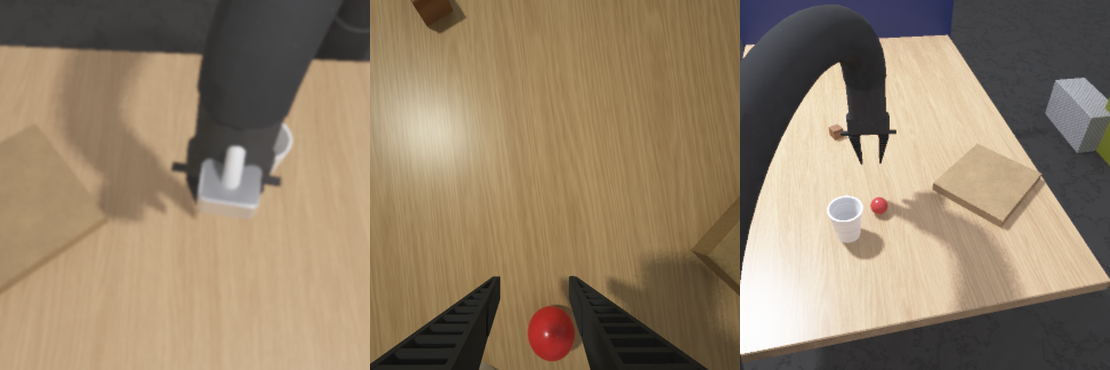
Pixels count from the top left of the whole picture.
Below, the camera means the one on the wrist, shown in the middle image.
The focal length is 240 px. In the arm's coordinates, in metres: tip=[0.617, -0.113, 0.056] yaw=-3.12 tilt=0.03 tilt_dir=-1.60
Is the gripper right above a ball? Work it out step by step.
Ball: pixel (551, 333)
Where the gripper would land: (534, 248)
Error right in the image ~ 0.012 m
Error up in the image ~ -0.052 m
Image right, in the arm's axes = (cos(yaw), sin(yaw)) = (cos(-3.12), sin(-3.12)) = (-1.000, -0.022)
Image up, in the arm's axes = (-sin(yaw), cos(yaw)) = (0.022, -1.000)
Move = error right * image right + error up * image up = 0.012 * (-1.000, -0.022) + (-0.052) * (0.022, -1.000) = (-0.013, 0.052) m
Target = tip + move = (0.617, -0.113) + (-0.013, 0.052) = (0.604, -0.061) m
Length of the move = sqrt((-0.013)**2 + 0.052**2) = 0.054 m
Lined up (within 0.02 m)? 0.054 >= 0.02, so no
